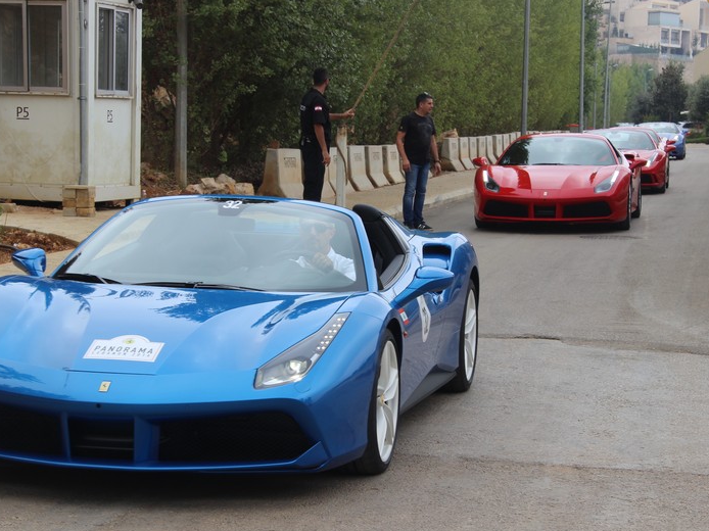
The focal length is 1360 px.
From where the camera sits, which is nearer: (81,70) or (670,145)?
(81,70)

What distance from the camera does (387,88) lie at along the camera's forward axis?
33859 mm

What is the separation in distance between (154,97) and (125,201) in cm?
457

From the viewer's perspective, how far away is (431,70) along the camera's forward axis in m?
37.7

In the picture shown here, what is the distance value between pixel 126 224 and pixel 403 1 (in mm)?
26306

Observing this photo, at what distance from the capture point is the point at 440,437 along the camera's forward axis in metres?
6.75

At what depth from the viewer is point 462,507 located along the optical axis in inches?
212

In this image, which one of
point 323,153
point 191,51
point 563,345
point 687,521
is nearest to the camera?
point 687,521

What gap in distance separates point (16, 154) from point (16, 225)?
2.67 metres

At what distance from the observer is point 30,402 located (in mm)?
5144

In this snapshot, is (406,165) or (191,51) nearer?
(406,165)

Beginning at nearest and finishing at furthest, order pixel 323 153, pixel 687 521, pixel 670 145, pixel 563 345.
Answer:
pixel 687 521 → pixel 563 345 → pixel 323 153 → pixel 670 145

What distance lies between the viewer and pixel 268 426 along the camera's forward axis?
5269mm

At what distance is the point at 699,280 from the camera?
13.9m

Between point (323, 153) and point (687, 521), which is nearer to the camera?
point (687, 521)

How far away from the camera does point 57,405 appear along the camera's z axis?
5116 mm

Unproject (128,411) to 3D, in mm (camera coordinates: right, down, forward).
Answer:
(-845, 543, 5082)

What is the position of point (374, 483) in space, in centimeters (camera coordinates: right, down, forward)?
(8, 92, 573)

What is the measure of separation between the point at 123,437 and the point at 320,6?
61.0 feet

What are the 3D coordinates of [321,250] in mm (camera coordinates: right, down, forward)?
(-159, -71, 6533)

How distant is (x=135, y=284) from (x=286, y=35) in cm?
1693

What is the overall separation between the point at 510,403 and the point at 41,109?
1173cm

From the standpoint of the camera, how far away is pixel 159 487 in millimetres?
5522
